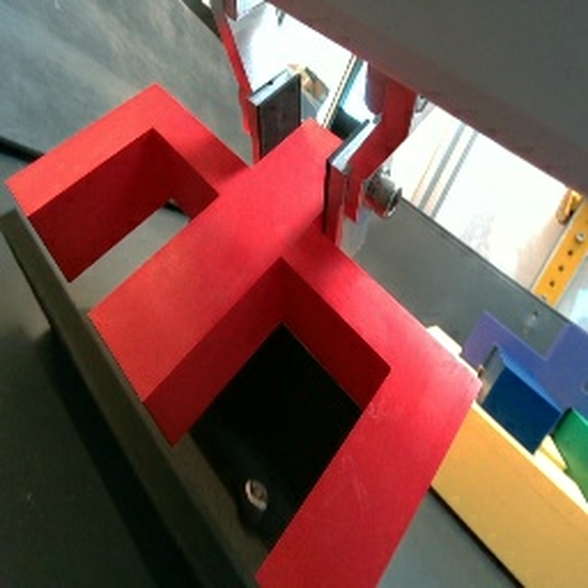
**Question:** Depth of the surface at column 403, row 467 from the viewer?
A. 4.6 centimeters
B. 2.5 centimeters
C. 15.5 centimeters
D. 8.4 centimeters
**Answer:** D

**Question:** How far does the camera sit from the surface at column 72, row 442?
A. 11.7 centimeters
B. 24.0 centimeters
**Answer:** A

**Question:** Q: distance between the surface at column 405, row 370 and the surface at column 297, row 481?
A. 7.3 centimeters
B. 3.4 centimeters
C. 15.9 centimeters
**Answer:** A

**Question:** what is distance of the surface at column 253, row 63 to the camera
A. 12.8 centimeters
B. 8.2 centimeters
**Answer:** A

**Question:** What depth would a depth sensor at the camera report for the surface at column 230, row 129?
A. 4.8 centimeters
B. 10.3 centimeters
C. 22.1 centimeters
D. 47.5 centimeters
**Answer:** D

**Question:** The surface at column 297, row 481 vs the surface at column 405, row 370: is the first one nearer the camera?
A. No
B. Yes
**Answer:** A

